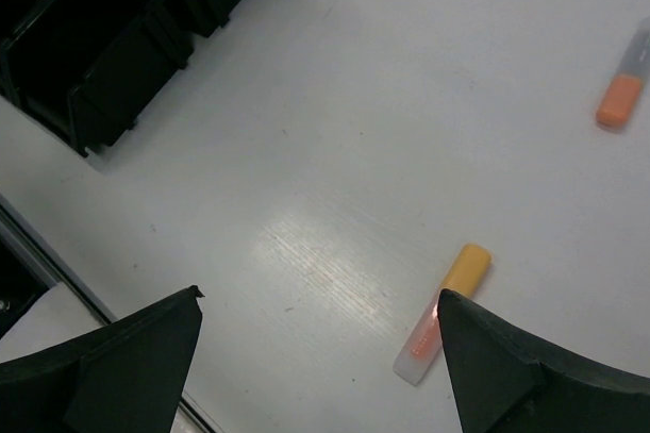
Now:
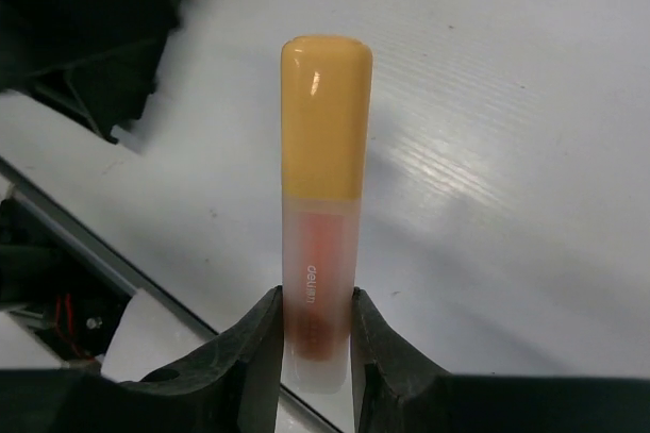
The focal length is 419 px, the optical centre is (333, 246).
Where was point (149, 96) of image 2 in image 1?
[126, 131]
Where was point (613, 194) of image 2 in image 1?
[449, 256]
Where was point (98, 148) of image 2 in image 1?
[67, 159]
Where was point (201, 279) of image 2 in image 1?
[125, 281]
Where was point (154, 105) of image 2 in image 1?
[127, 140]
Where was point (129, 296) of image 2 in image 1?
[47, 287]
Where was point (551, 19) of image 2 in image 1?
[424, 143]
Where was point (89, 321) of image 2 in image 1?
out of view
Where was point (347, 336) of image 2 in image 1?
moved
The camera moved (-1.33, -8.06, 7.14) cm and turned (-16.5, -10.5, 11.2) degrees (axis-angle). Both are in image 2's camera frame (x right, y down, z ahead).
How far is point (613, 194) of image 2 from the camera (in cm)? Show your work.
Same point in image 1: (449, 256)
Lens distortion: small
Corrected for the turn = (449, 256) rotated by (16.5, 10.5, -11.2) degrees = (532, 95)
Disparity in y = 95 − 194 = -99 px
Pixels from centre = 95 − 246 = -151 px
Depth = (focal length × move down − pixels from centre × move ahead) ÷ disparity = (419 × (-8.06) − (-151) × 7.14) ÷ (-99) = (-3377.14 − (-1078.14)) ÷ (-99) = -2299 ÷ (-99) = 23.2 cm
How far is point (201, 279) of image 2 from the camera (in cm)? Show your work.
Same point in image 1: (125, 281)
Lens distortion: small
Corrected for the turn = (125, 281) rotated by (16.5, 10.5, -11.2) degrees = (211, 192)
Disparity in y = 192 − 279 = -87 px
Pixels from centre = 192 − 246 = -54 px
Depth = (focal length × move down − pixels from centre × move ahead) ÷ disparity = (419 × (-8.06) − (-54) × 7.14) ÷ (-87) = (-3377.14 − (-385.56)) ÷ (-87) = -2991.58 ÷ (-87) = 34.4 cm
